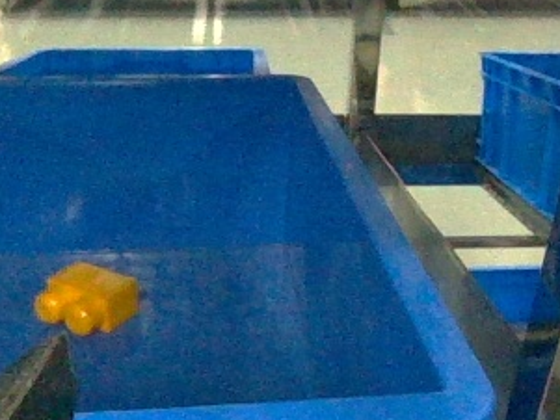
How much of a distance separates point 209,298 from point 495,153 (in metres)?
0.58

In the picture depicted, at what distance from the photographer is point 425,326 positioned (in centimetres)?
28.8

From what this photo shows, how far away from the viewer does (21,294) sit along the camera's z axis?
2.122 feet

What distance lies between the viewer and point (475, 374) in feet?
0.84

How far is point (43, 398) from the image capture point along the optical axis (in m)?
0.09

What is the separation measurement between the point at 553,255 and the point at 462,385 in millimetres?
148

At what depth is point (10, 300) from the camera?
0.64 metres

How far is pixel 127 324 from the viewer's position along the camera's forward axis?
60.1 cm

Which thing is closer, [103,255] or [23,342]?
[23,342]

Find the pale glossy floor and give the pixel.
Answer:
[261,23]

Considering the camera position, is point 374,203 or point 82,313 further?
point 82,313

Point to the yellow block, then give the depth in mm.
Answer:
(86,296), 588 mm

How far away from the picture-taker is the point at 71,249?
714mm

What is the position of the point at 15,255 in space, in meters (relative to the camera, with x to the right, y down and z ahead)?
(-0.246, 0.043, 0.708)

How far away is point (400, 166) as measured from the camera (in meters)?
1.14

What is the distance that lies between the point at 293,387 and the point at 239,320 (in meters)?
0.09

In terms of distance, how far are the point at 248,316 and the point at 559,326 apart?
0.29m

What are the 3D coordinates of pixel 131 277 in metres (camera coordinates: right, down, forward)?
(-0.120, 0.055, 0.610)
